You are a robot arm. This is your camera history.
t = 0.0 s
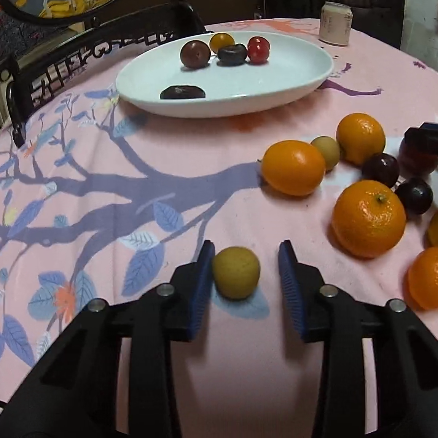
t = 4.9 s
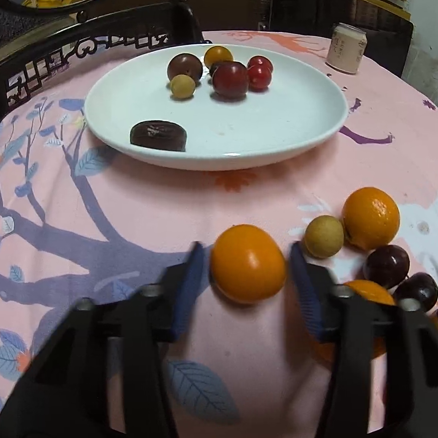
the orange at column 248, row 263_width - 0.035 metres
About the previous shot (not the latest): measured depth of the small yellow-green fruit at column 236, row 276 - 0.104 metres
